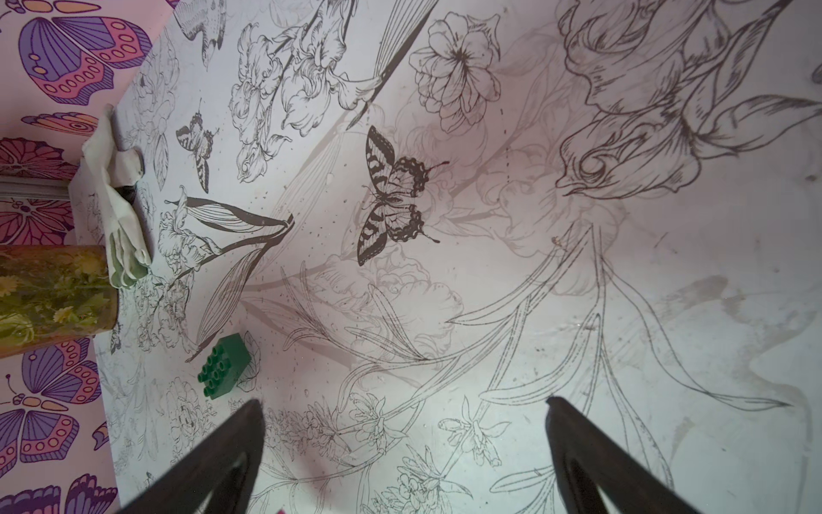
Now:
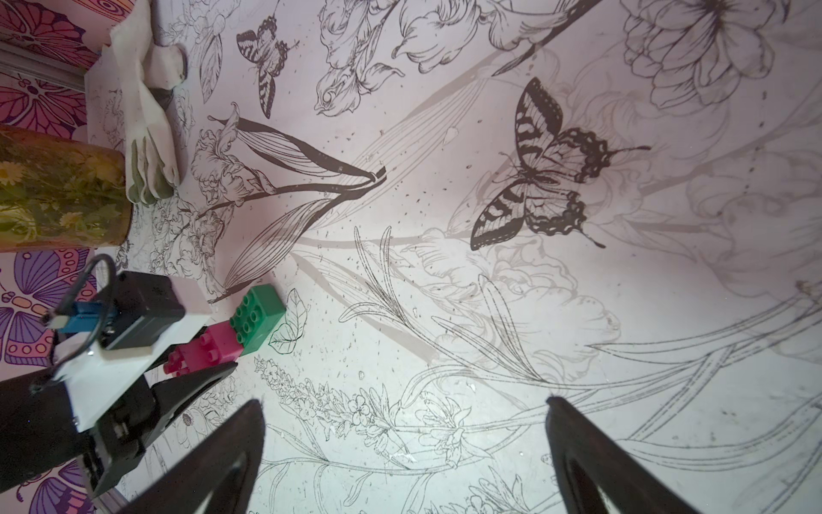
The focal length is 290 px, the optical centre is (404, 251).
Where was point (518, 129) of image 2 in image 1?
[369, 165]
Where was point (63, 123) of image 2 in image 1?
[55, 231]
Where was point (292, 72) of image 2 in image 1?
[218, 153]
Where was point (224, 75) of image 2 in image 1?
[171, 164]
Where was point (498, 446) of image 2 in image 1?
[408, 425]
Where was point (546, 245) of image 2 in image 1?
[404, 249]
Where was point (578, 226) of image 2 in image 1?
[420, 230]
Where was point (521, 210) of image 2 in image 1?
[383, 226]
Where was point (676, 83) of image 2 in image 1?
[452, 113]
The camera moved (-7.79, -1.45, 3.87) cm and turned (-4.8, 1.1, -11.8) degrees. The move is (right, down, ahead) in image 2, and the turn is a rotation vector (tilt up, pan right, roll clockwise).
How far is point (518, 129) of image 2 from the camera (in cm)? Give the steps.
Match in image 1: (369, 165)
Lens distortion: small
With the camera's turn undone = (369, 165) rotated by (4.8, -1.1, 11.8) degrees = (384, 132)
Shift in x = 384 - 518 = -134 px
Pixels from centre = 384 - 404 = -20 px
Depth = (focal length * move right - pixels from centre * move ahead) / shift = (290 * (-7.79) - (-20) * 3.87) / (-134) = (-2259.1 - (-77.4)) / (-134) = -2181.7 / (-134) = 16.3 cm
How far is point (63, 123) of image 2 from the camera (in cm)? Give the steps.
Match in image 1: (55, 231)
Lens distortion: small, but non-square pixels can throw off triangulation
Depth: about 57.3 cm
